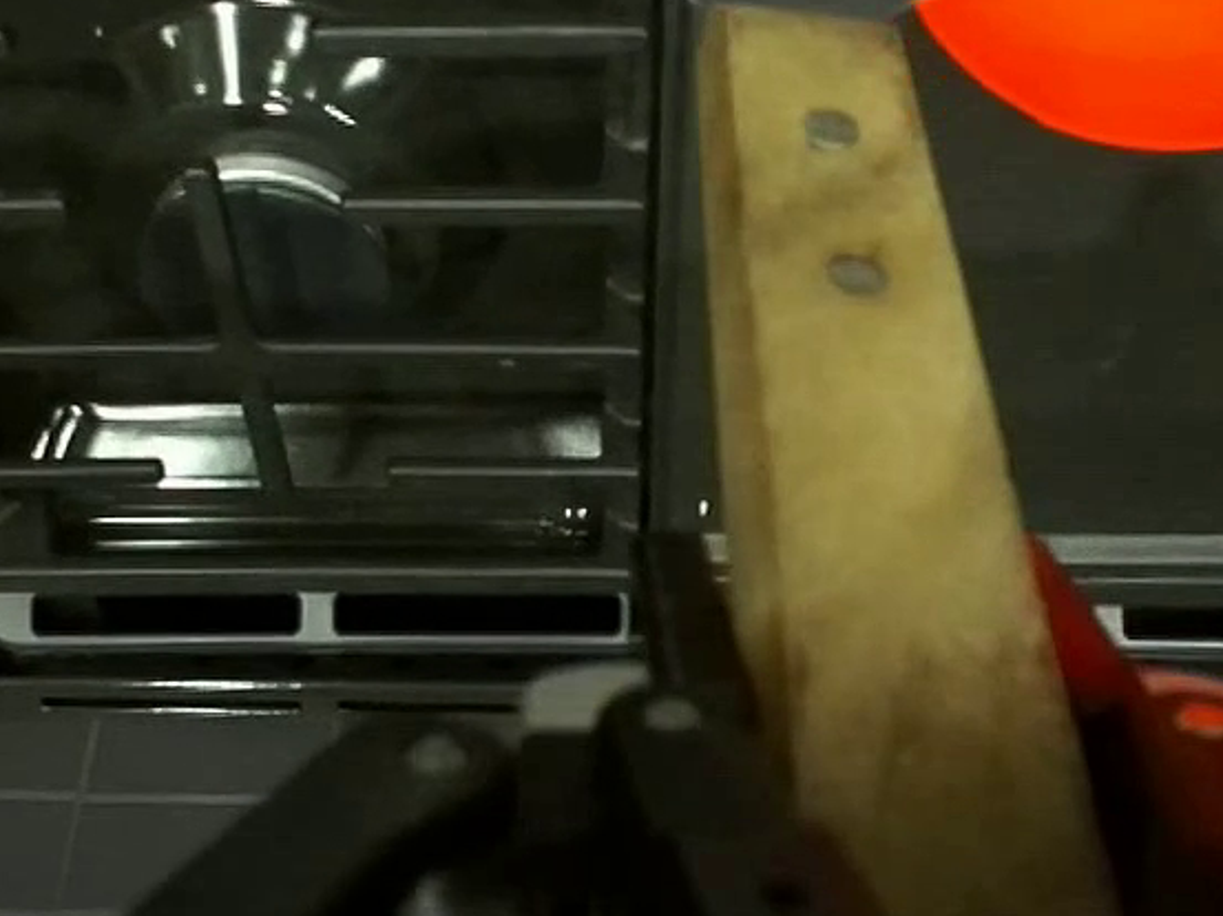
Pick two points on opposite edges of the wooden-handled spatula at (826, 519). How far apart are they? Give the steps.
Real size: about 2.9 cm
Edges: (723, 545), (1009, 476)
Apparent size = sqrt((1009 - 723)^2 + (545 - 476)^2) = 294 px
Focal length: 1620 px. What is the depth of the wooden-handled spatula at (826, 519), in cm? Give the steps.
Depth = focal length * real size / apparent size = 1620 * 2.9 / 294 = 16.0 cm
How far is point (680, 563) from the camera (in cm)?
15.7
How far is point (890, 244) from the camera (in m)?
0.18
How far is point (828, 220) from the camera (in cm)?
18.6
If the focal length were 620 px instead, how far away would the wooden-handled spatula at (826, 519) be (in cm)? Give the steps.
Depth = focal length * real size / apparent size = 620 * 2.9 / 294 = 6.1 cm
